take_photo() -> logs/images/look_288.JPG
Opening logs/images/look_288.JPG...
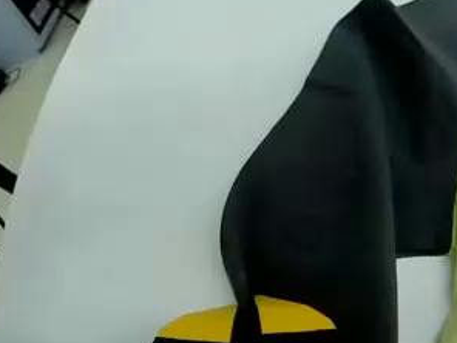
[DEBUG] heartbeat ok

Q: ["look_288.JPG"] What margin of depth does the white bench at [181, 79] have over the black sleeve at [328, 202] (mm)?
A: 65
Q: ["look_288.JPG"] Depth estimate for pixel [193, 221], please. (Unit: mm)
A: 149
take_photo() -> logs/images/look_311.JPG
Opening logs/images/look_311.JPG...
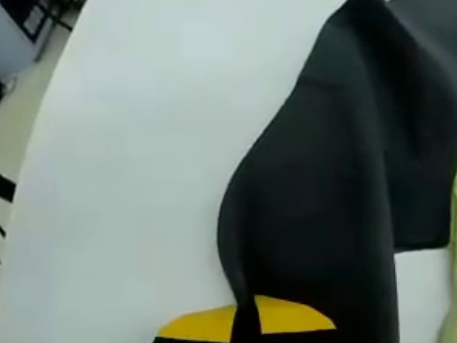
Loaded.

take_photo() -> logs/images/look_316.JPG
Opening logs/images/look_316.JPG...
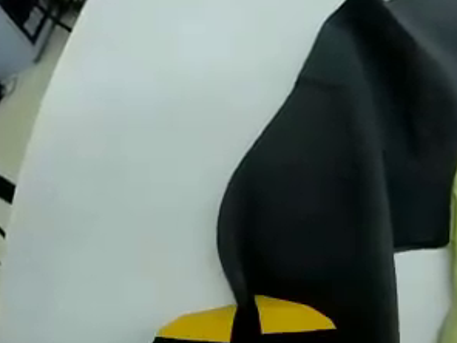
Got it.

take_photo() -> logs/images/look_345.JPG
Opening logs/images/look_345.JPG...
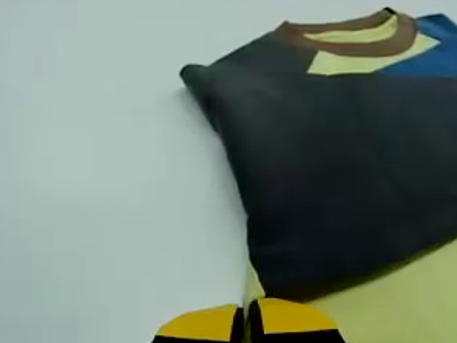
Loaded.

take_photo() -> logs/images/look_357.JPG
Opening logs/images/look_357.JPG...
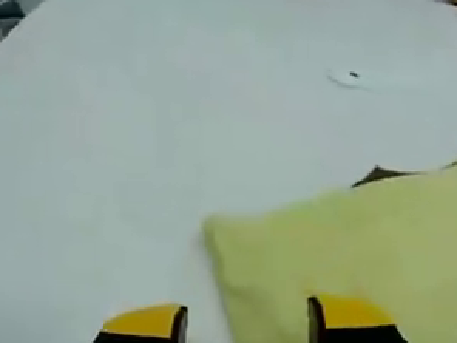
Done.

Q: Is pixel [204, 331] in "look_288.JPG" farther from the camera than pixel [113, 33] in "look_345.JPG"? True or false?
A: False
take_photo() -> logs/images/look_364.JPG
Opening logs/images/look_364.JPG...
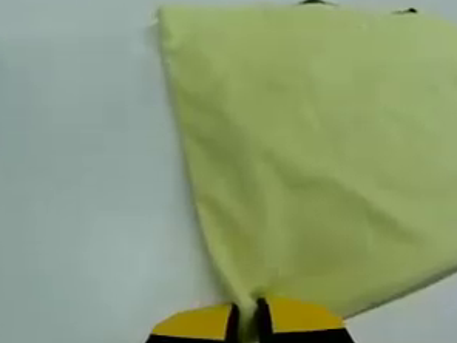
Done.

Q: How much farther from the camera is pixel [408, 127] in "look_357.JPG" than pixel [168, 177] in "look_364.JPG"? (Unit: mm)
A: 124
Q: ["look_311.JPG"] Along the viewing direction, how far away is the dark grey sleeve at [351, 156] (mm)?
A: 129
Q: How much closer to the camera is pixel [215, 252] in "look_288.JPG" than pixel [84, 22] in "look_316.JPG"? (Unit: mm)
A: 119
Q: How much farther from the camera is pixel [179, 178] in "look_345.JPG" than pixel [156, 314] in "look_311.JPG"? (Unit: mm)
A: 34
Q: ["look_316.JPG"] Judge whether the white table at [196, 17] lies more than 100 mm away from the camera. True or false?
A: True
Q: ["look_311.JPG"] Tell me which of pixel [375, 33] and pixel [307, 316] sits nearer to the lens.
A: pixel [307, 316]
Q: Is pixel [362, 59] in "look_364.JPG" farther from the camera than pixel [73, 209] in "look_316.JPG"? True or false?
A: True
